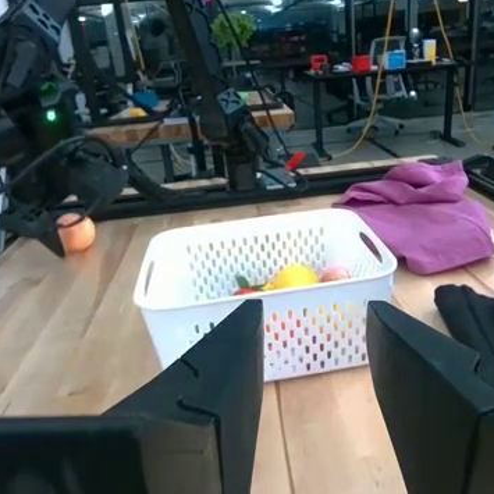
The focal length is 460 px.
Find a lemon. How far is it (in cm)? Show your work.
Location: (295, 276)
Opposite edges: (275, 278), (315, 274)
Apparent size = sqrt((315 - 275)**2 + (278 - 274)**2) = 40 px
Physical size ~ 3.6 cm
Depth = focal length * physical size / apparent size = 460 * 3.6 / 40 = 41.4 cm
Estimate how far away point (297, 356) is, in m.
0.342
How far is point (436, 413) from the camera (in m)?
0.073
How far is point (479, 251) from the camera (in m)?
0.498
